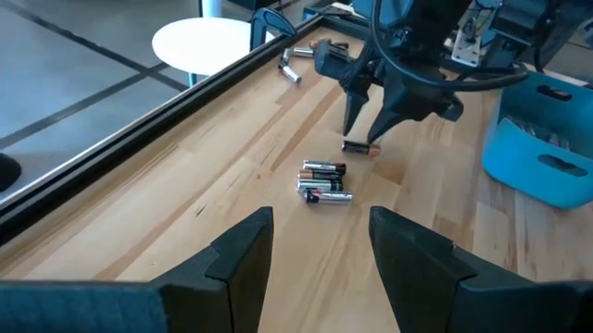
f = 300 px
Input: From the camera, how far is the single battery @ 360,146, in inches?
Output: Maybe 15.0 in.
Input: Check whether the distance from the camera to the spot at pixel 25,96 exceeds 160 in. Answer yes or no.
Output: No.
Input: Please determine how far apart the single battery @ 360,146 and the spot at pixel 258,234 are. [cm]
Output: The distance is about 31.7 cm.
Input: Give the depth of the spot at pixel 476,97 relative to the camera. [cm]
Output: That's 53.3 cm.
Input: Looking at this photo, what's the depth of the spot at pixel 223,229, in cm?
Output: The spot at pixel 223,229 sits about 28.2 cm away.
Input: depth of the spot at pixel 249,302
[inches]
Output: Looks like 2.9 in.
